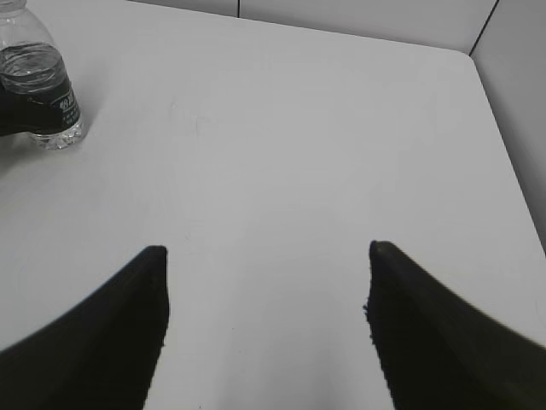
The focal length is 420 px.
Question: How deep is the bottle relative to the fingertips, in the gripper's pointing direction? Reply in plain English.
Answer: 31.3 centimetres in the pointing direction.

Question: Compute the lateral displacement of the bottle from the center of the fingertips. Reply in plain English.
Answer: 21.5 centimetres to the left to line up with the bottle.

